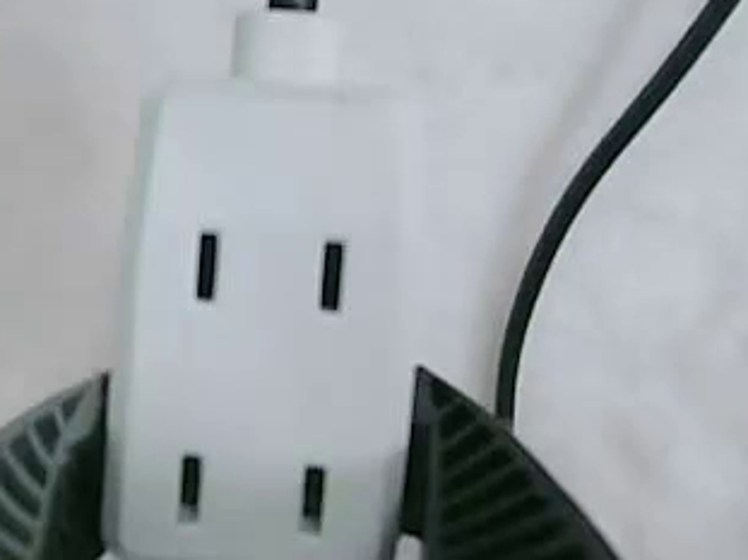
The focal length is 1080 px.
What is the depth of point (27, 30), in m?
0.199
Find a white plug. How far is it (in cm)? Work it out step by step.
Position in the image: (260, 388)
Edge pixels: (129, 278), (409, 306)
Span in pixels = sqrt((409 - 129)^2 + (306 - 278)^2) = 281 px
Real span: about 2.9 cm
Depth = focal length * real span / span in pixels = 1080 * 2.9 / 281 = 11.1 cm
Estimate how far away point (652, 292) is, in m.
0.185
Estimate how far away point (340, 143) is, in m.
0.111
